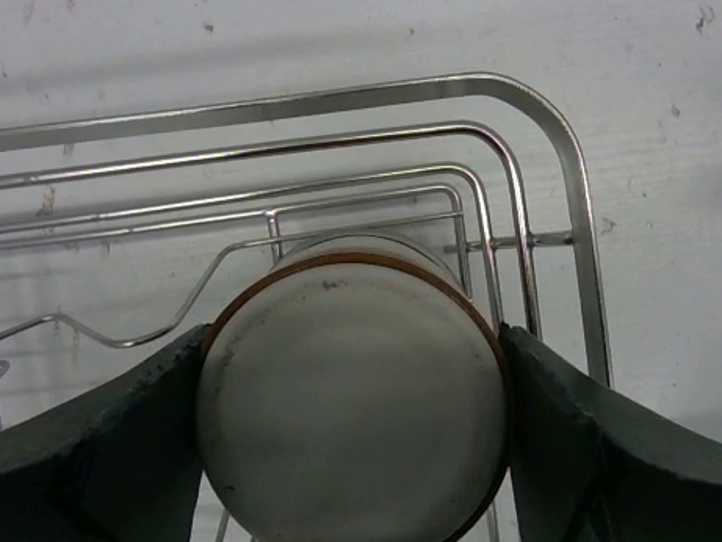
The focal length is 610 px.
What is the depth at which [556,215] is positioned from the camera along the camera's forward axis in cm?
22.7

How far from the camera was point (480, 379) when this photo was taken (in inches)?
4.75

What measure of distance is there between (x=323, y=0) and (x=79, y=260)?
0.14m

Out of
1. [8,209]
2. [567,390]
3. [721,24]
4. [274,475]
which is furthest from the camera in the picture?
[8,209]

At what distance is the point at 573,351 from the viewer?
22.9cm

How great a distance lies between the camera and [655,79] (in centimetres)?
22.2

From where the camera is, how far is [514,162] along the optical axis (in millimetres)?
228

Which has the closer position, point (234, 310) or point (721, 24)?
point (234, 310)

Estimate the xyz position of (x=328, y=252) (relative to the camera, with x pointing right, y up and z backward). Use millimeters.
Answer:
(-7, 4, -123)

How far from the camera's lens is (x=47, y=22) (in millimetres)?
240

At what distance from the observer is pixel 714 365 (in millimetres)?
225

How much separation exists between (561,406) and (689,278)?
158mm

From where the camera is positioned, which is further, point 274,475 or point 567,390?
point 274,475

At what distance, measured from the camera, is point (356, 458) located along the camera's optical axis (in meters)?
0.12

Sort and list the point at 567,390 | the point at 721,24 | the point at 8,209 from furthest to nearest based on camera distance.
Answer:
the point at 8,209 → the point at 721,24 → the point at 567,390

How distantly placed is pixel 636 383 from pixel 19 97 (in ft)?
0.86

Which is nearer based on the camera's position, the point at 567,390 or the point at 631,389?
the point at 567,390

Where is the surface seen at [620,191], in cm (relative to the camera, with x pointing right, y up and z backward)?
(9.8, 3.0, -22.5)

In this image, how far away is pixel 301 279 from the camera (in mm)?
121

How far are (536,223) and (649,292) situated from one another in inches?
1.98

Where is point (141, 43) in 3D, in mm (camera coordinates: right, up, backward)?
(-84, 88, -237)

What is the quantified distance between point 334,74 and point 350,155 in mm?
31
